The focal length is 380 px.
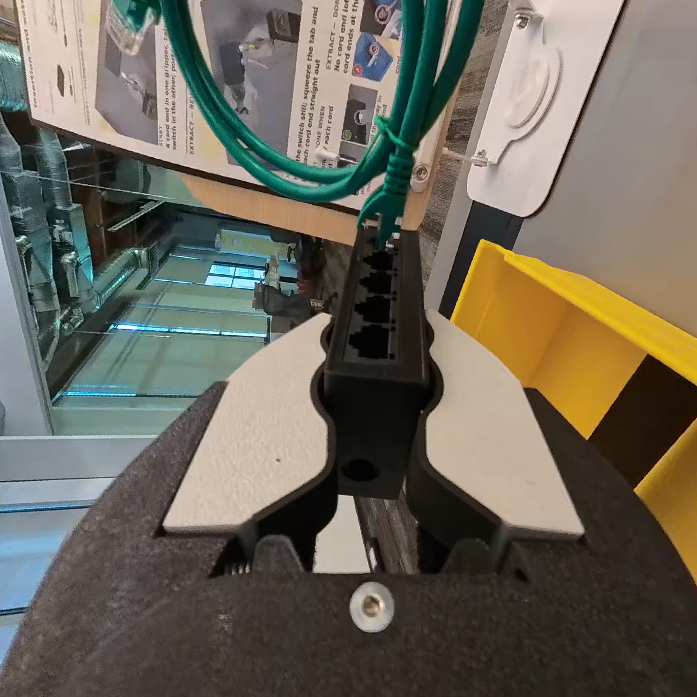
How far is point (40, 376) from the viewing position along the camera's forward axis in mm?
2906

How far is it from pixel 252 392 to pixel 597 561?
75 millimetres

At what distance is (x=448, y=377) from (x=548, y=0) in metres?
0.477

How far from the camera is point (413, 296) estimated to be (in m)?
0.111

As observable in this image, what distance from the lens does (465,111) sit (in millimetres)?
700

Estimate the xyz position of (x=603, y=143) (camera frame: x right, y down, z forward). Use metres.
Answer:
(0.212, -0.171, 0.293)

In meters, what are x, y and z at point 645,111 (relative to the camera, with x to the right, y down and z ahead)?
(0.221, -0.177, 0.259)

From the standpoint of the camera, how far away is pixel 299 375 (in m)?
0.098

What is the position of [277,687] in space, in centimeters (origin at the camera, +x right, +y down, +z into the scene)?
(-0.8, 3.8, 4.4)

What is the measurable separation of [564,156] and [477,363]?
342mm

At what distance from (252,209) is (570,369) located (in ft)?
1.069

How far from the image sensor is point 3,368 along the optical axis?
9.080 feet

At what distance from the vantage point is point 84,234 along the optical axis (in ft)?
13.522

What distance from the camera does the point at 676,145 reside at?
23.7 centimetres

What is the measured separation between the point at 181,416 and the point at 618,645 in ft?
0.276

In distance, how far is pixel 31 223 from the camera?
314.6cm

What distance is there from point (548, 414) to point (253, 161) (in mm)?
137

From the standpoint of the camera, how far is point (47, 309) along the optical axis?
3469mm
